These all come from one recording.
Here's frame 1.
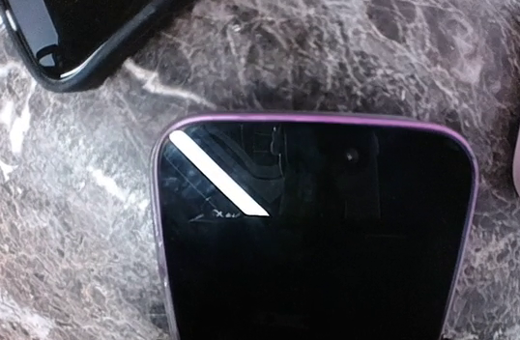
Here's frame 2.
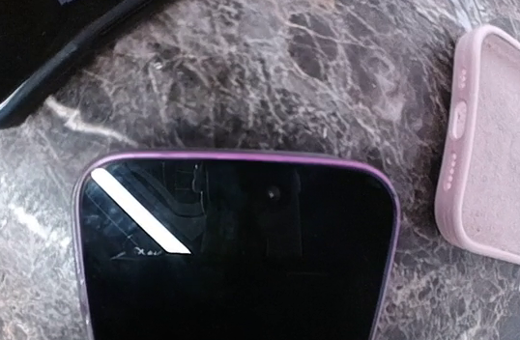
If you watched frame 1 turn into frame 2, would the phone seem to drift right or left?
Left
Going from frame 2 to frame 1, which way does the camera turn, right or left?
Left
